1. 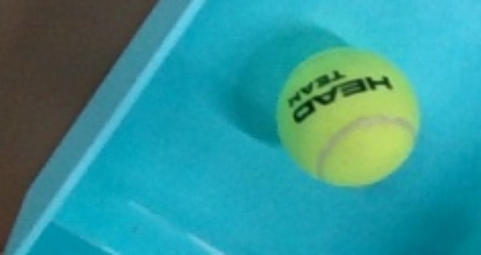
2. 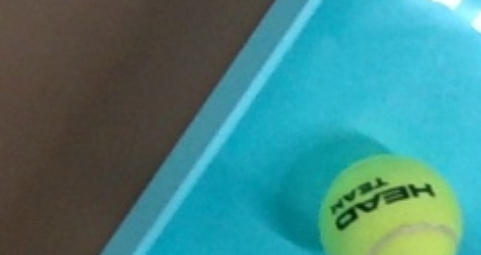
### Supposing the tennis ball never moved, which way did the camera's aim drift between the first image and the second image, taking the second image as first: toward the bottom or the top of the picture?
The bottom

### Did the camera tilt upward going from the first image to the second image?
Yes

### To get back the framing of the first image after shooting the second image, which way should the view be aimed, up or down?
Down

